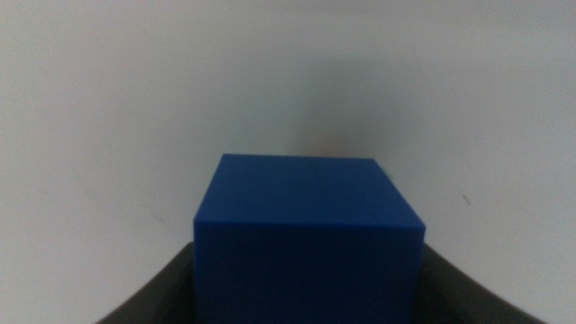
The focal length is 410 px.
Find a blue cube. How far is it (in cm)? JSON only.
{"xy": [309, 226], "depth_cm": 11.2}
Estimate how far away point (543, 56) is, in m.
0.338
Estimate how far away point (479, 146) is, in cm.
33.1
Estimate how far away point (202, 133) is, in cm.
30.7
